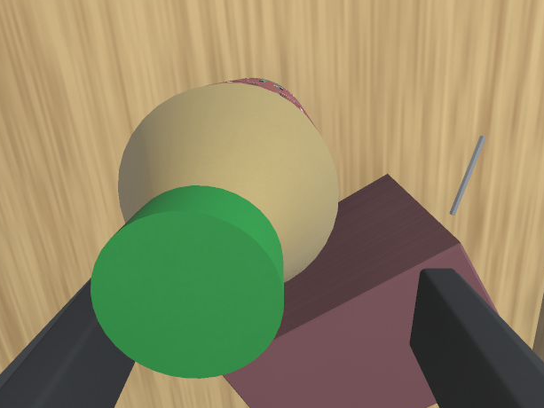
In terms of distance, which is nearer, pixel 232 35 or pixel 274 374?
pixel 274 374

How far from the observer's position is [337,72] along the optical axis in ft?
0.666

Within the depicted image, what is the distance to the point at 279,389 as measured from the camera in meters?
0.152

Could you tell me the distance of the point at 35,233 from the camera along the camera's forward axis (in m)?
0.237

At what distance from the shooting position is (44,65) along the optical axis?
0.671 feet

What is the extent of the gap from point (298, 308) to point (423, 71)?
14.0 cm

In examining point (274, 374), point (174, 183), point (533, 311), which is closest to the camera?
point (174, 183)

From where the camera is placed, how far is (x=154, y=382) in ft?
0.899

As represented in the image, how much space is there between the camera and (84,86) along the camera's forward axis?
0.681 feet

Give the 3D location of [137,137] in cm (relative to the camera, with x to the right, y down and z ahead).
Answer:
(-3.4, -1.7, 9.7)

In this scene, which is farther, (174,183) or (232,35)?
(232,35)

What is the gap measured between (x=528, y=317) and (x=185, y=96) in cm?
26.5

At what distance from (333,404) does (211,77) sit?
0.167 meters

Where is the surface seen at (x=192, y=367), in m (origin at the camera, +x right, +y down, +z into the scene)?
(-0.013, 0.027, 0.063)

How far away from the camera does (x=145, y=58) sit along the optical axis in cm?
20.3

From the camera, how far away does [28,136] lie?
21.7 centimetres

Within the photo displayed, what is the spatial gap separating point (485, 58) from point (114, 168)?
212 millimetres
